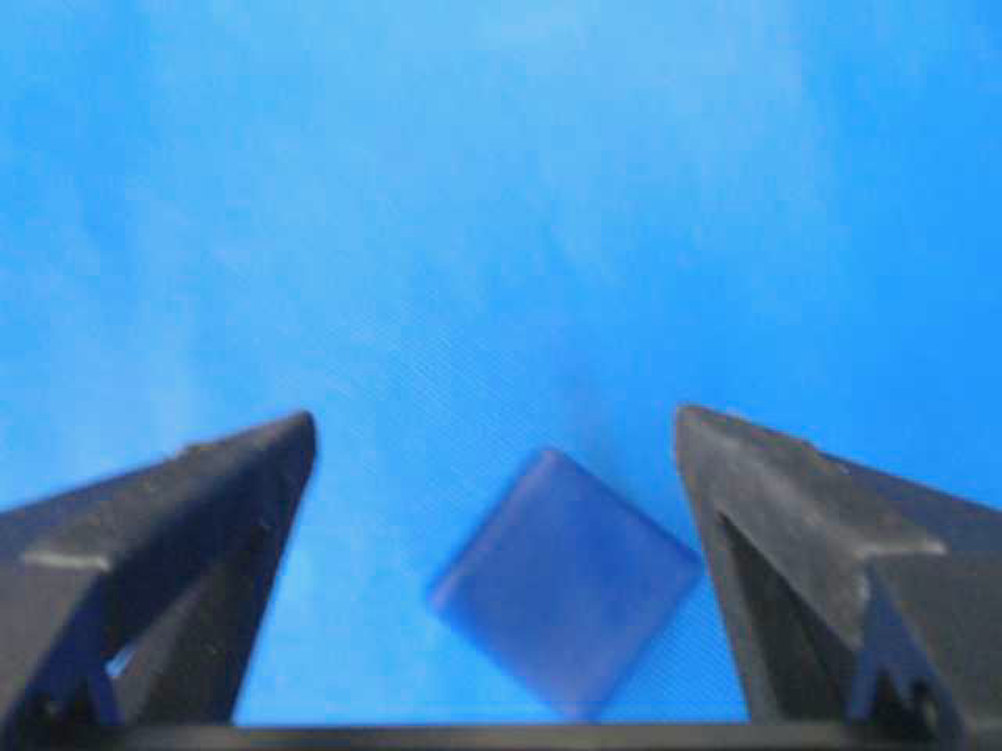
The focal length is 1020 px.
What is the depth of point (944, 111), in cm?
24.6
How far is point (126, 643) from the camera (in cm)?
9.9
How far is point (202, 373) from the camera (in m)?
0.242
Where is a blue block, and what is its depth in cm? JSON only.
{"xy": [569, 579], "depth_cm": 17.8}
